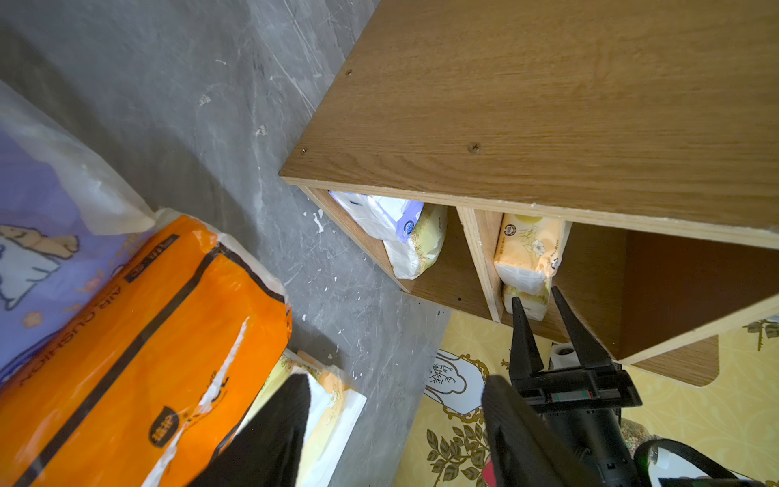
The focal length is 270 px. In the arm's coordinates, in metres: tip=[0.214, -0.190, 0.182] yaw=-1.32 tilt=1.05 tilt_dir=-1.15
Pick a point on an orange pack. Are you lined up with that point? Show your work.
Orange pack: at (123, 408)
Where the gripper would land, going straight down: (230, 307)
Error right in the picture ~ -0.048 m
Error up in the picture ~ -0.018 m
Picture right, in the arm's axes = (cos(yaw), sin(yaw)) = (cos(-1.32), sin(-1.32)) = (0.248, -0.969)
Picture up, in the arm's axes = (-sin(yaw), cos(yaw)) = (0.969, 0.248)
Move = error right * picture right + error up * picture up = -0.048 * (0.248, -0.969) + (-0.018) * (0.969, 0.248) = (-0.029, 0.042) m
Target = tip + move = (0.214, -0.190) + (-0.029, 0.042) = (0.185, -0.148) m
Distance to move = sqrt((-0.029)**2 + 0.042**2) = 0.051 m
Lined up (within 0.02 m)? 0.051 >= 0.02, so no
